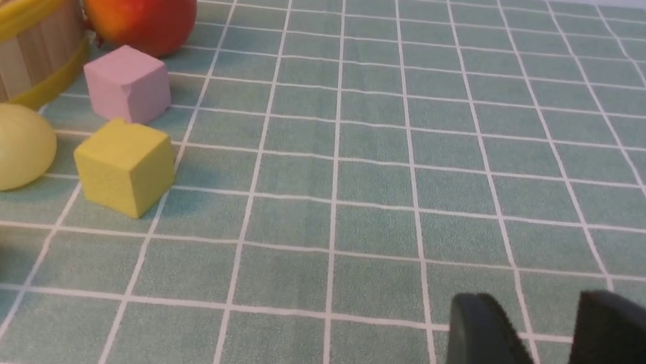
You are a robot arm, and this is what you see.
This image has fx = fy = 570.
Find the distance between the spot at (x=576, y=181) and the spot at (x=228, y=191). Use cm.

Close to 21.2 centimeters.

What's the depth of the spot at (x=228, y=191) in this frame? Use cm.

I'd say 32.2 centimeters.

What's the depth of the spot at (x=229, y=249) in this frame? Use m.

About 0.290 meters from the camera.

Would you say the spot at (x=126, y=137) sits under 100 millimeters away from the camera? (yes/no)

No

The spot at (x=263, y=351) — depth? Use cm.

That's 24.7 centimeters.

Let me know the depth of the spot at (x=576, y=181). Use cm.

It's roughly 35.4 centimeters from the lens.

